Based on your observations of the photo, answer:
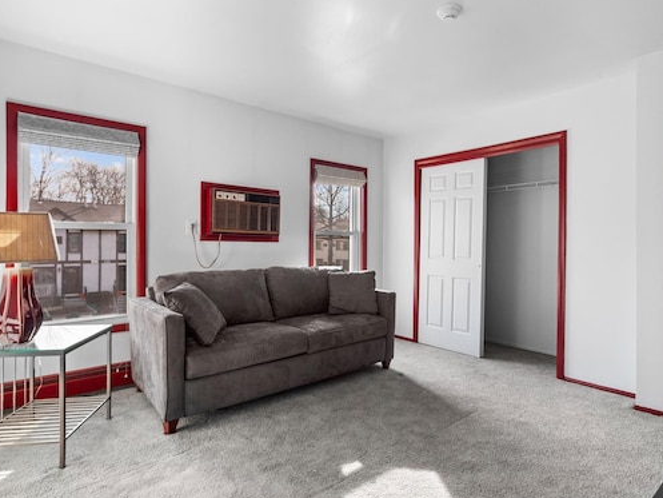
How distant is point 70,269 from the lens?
3206 mm

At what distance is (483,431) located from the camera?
2.50 meters

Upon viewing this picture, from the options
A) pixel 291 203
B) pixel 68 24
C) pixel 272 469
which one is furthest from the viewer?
pixel 291 203

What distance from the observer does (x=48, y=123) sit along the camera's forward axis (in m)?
3.01

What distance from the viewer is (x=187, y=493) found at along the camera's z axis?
1.91 meters

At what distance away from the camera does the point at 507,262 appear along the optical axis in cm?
487

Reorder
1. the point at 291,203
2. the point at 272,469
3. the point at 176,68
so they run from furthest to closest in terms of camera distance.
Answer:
the point at 291,203, the point at 176,68, the point at 272,469

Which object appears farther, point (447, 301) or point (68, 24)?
point (447, 301)

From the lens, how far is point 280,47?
2.89 meters

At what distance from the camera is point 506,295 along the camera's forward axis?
4864 mm

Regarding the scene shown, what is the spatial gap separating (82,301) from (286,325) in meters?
1.59

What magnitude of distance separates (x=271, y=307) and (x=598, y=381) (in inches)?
112

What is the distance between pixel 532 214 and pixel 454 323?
1.54m

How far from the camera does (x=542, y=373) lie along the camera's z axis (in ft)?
12.2

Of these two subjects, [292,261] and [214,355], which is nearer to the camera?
[214,355]

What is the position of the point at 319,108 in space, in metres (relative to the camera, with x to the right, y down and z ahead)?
(-0.12, -1.42, 4.17)

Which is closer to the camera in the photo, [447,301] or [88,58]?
[88,58]

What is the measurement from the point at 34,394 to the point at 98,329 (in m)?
0.75

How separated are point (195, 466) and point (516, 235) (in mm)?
4125

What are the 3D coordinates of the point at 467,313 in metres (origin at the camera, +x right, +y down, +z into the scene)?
(1.48, 0.70, 4.38)

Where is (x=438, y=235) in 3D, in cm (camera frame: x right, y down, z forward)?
(124, -15, 469)

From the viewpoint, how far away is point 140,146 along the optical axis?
3416mm

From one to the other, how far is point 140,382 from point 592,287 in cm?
367
